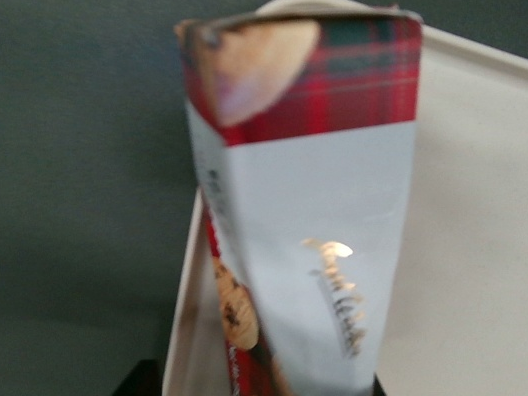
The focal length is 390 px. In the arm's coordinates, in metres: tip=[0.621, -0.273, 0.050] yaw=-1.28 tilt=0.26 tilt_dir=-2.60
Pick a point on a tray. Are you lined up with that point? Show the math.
Tray: at (491, 330)
Spot straight below the gripper: (251, 365)
Error right in the image ≈ 0.135 m
Error up in the image ≈ -0.022 m (as if seen from straight overhead; perspective puts the point's pixel above the landing spot)
Image right, in the arm's axes = (cos(yaw), sin(yaw)) = (cos(-1.28), sin(-1.28)) = (0.287, -0.958)
Image up, in the arm's axes = (-sin(yaw), cos(yaw)) = (0.958, 0.287)
Move = error right × image right + error up × image up = 0.135 × (0.287, -0.958) + (-0.022) × (0.958, 0.287) = (0.018, -0.136) m
Target = tip + move = (0.621, -0.273) + (0.018, -0.136) = (0.639, -0.409) m
Distance to move = √(0.018² + (-0.136)²) = 0.137 m
Lined up (within 0.02 m)? 0.137 ≥ 0.02, so no
